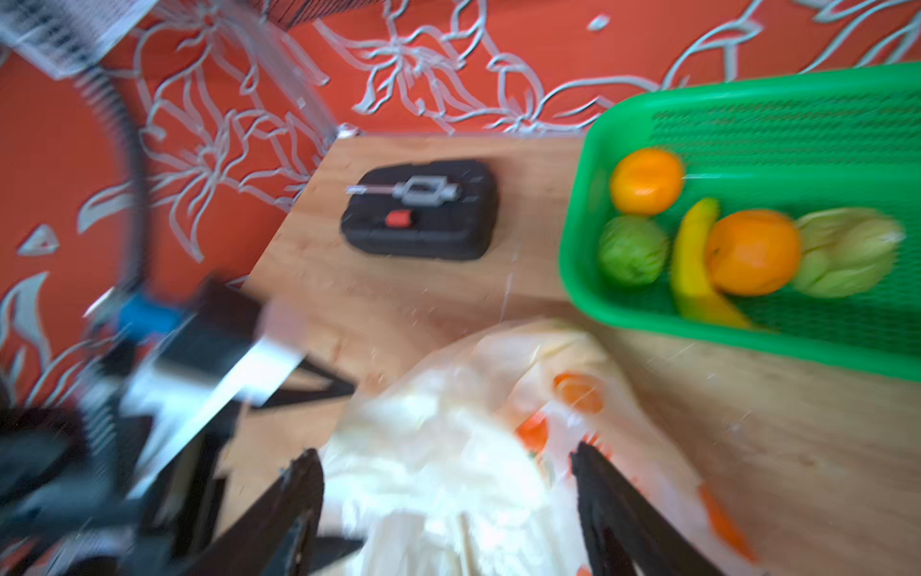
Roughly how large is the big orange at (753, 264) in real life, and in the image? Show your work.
Real span ≈ 7.3 cm
Edges: (753, 210), (753, 295)
Span in pixels = 295 - 210 = 85 px
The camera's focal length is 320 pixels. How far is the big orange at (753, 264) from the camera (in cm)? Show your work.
Distance = focal length × real span / span in pixels = 320 × 7.3 / 85 = 27.5 cm
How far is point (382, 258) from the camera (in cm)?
55.0
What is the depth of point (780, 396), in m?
0.286
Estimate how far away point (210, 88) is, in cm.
60.1
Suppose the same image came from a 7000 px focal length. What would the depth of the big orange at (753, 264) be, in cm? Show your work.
Distance = focal length × real span / span in pixels = 7000 × 7.3 / 85 = 601.2 cm
